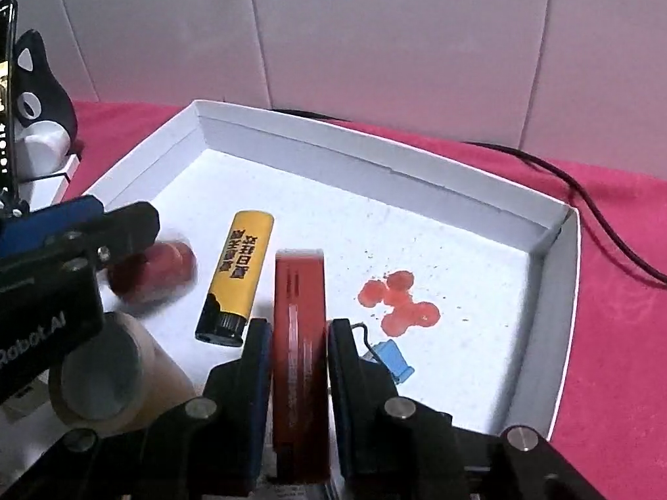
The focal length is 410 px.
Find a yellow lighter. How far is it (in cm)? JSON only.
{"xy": [236, 280], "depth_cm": 19.7}
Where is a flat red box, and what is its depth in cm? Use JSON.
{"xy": [299, 345], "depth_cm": 11.5}
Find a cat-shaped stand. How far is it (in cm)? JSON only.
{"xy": [43, 96], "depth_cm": 25.7}
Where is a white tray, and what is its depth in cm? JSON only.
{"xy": [562, 280], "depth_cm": 15.6}
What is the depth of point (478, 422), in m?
0.148
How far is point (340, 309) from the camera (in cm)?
19.4
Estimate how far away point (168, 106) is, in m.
0.343
